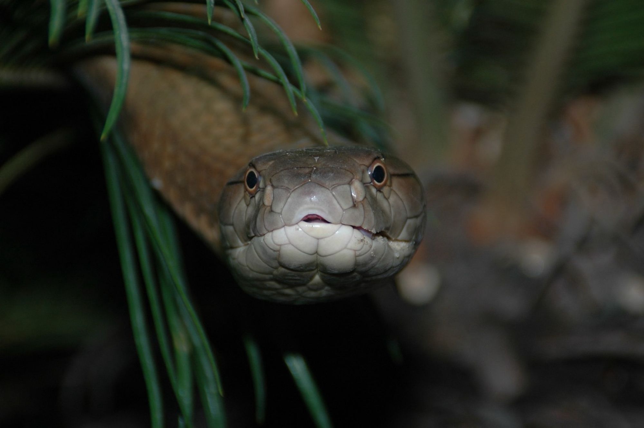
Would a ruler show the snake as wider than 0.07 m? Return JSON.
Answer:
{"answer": false}
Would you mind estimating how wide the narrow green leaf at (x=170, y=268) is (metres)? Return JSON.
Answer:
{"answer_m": 0.004}
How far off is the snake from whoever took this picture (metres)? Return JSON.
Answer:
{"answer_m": 0.219}
